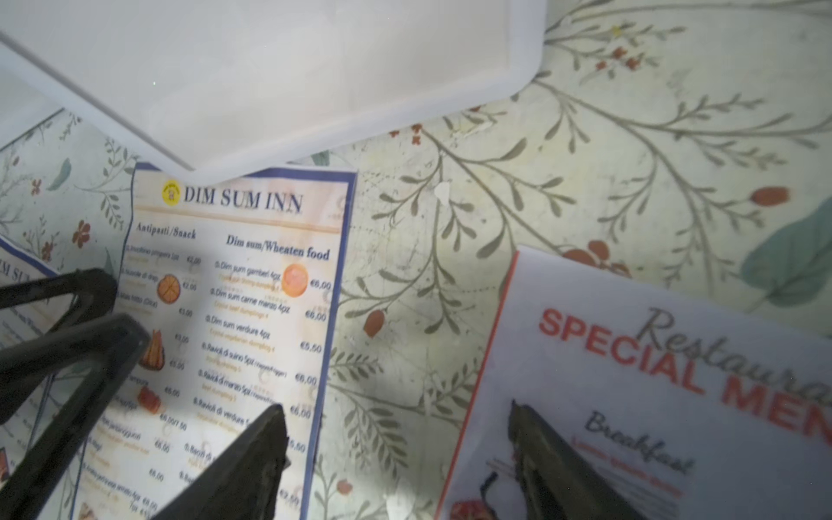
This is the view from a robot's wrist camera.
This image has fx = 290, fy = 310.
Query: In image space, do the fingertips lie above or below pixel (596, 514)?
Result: Above.
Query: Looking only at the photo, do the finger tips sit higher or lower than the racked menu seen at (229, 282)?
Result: Lower.
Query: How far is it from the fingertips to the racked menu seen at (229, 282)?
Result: Approximately 4.1 in.
